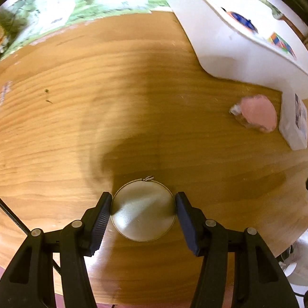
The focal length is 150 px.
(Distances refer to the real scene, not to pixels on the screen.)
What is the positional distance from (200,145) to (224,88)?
0.084m

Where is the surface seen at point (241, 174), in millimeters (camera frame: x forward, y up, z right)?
(141, -22, 100)

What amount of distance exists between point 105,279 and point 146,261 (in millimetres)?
58

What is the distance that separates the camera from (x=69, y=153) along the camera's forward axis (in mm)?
127

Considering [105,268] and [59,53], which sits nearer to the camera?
[105,268]

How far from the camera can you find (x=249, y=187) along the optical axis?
141 mm

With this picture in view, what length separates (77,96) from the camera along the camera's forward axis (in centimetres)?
13.3

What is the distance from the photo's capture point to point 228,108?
14.8cm

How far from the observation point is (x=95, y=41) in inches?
5.62

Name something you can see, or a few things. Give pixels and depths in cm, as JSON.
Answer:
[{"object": "round disc", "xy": [143, 213], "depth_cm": 10.2}]

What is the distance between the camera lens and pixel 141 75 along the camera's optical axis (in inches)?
5.58

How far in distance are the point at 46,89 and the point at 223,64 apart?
0.227 m

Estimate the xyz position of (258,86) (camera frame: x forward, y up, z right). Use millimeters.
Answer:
(159, 102, 158)

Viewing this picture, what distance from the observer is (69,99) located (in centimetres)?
13.2

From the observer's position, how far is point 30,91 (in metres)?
0.128

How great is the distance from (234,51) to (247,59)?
26mm

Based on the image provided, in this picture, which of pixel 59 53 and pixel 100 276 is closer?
pixel 100 276
